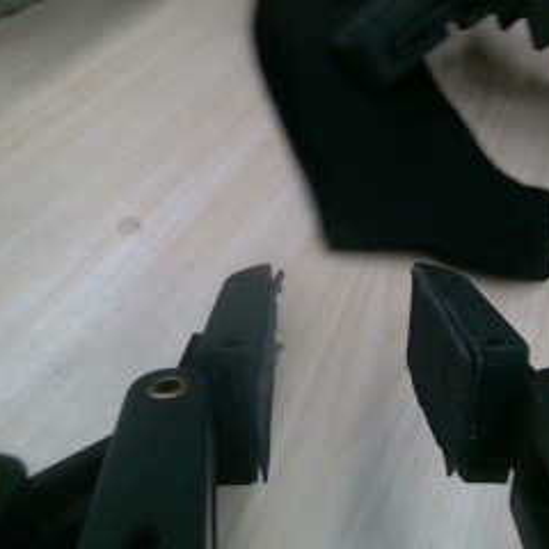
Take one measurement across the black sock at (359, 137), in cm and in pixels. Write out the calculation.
True size ≈ 13.1 cm
Opposite edges: (257, 35), (494, 272)
Size in pixels = √((494 - 257)² + (272 - 35)²) = 335 px
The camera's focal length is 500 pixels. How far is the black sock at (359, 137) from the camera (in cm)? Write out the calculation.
Depth = focal length · true size / size in pixels = 500 · 13.1 / 335 = 19.6 cm
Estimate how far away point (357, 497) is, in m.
0.123
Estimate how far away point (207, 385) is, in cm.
6.8
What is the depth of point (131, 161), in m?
0.149
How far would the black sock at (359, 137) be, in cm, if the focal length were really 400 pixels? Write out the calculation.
Depth = focal length · true size / size in pixels = 400 · 13.1 / 335 = 15.6 cm
